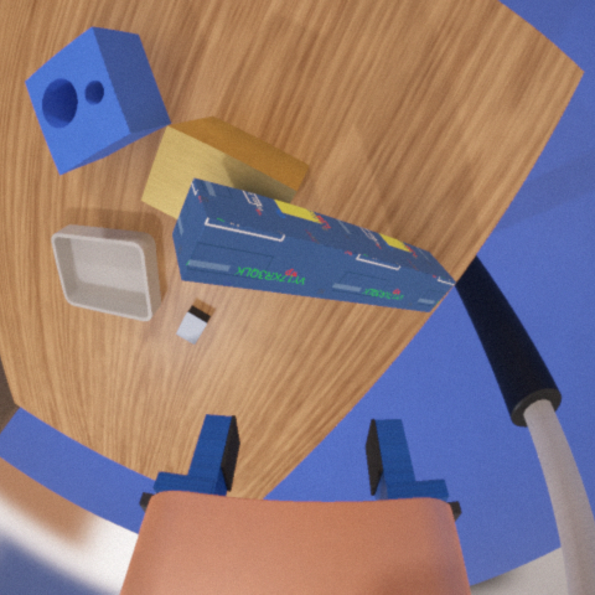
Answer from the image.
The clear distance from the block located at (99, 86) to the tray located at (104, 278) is 3 inches.
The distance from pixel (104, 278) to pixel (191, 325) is 5 inches.
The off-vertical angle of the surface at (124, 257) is 90°.
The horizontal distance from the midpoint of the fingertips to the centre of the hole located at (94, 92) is 10 inches.
